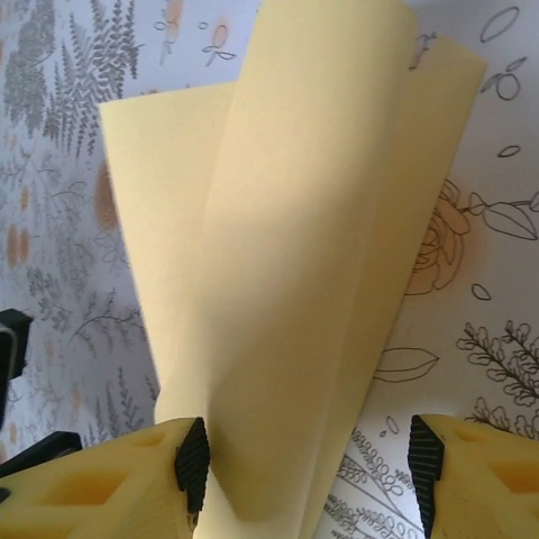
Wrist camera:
In end-effector terms, how much left/right and up/down until the tool tip points at the paper at pixel column 292, row 182? In cm, please. Roughly is fine. Format: JSON Use signs: + is left and up.
=> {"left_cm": 0, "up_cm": 5}
How far is the paper at pixel column 292, row 182 beyond where the jaws currently end, along the gripper axis? In cm, please. Roughly is fine. Format: JSON
=> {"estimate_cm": 2}
